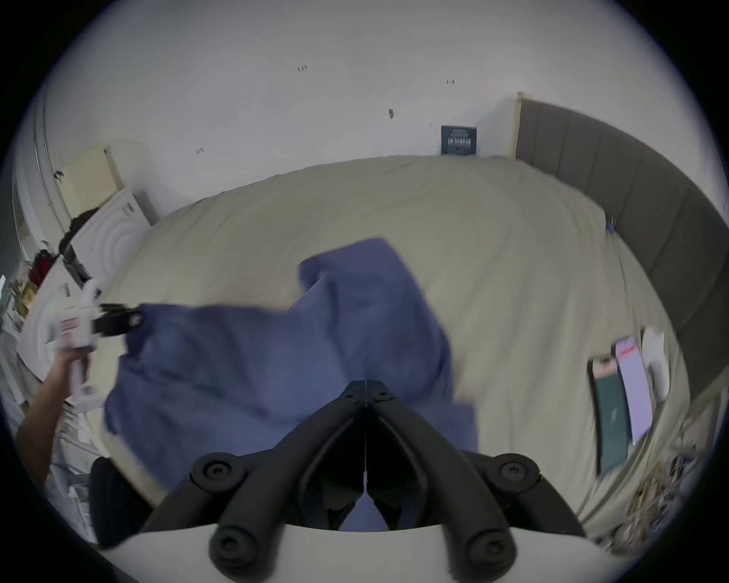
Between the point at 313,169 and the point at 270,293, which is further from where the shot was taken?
the point at 313,169
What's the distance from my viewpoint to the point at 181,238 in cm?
~57 centimeters
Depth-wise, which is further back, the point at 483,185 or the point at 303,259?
the point at 483,185
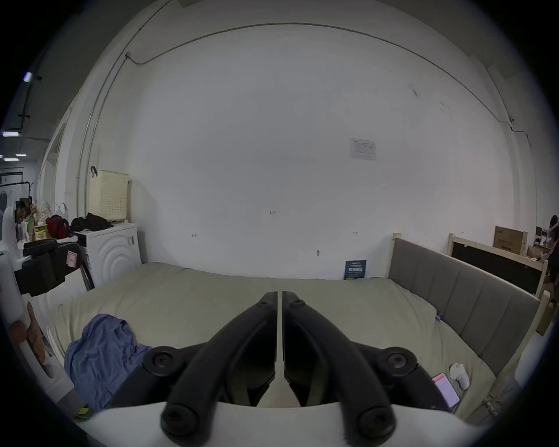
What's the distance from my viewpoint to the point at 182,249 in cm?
~124 centimeters
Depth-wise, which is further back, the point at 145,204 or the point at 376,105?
the point at 145,204
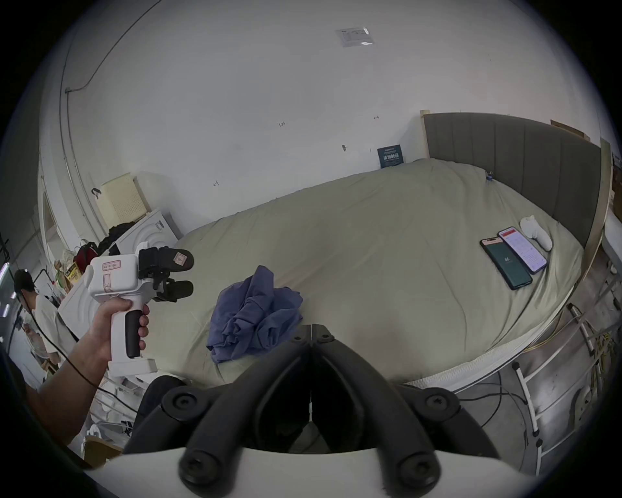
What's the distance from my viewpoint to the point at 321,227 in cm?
~64 centimeters
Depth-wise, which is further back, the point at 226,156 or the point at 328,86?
the point at 226,156
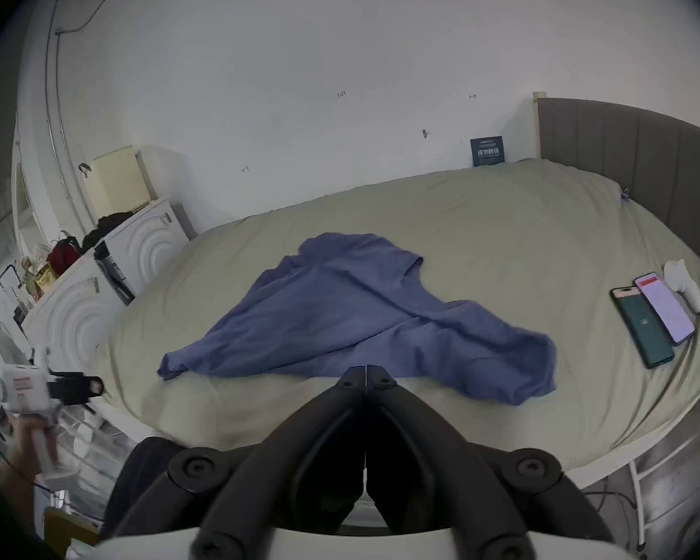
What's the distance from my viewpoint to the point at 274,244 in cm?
~80 centimeters
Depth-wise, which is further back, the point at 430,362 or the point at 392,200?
the point at 392,200
